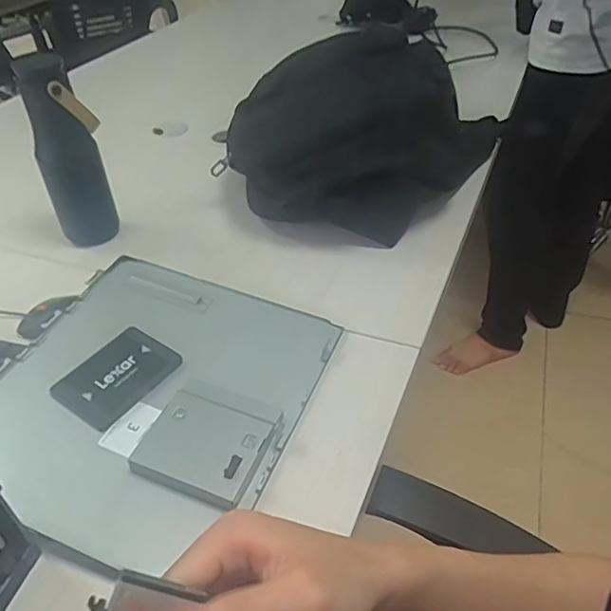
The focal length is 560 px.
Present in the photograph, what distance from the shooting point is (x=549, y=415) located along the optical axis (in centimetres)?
143.6

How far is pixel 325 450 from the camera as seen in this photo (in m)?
0.47

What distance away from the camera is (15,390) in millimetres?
496

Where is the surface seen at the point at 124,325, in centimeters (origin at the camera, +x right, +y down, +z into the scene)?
(-17.8, 2.0, 55.4)

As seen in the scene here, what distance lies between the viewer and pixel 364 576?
294 millimetres

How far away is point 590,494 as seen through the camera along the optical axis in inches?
50.00

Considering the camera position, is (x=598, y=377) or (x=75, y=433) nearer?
(x=75, y=433)

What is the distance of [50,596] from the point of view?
39.2cm

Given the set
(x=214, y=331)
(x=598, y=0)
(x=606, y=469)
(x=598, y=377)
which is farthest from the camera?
(x=598, y=377)

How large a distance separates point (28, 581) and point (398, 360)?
35.7cm

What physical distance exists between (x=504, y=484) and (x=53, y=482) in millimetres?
1171

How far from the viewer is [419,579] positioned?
0.31 meters

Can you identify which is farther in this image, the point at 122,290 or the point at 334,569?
the point at 122,290

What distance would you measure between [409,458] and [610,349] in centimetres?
70.2

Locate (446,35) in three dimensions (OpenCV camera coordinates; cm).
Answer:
(33.7, -64.6, 134.7)

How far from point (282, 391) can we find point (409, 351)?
0.457 ft

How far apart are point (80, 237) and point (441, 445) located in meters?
1.03

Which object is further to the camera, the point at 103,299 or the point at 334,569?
the point at 103,299

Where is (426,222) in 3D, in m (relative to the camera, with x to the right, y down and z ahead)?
(0.151, -0.104, 0.702)

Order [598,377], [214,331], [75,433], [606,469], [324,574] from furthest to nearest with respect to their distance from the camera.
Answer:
[598,377], [606,469], [214,331], [75,433], [324,574]

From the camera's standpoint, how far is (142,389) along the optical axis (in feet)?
1.66

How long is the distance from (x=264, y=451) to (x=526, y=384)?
1269 millimetres

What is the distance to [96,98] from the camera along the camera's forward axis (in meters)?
1.90
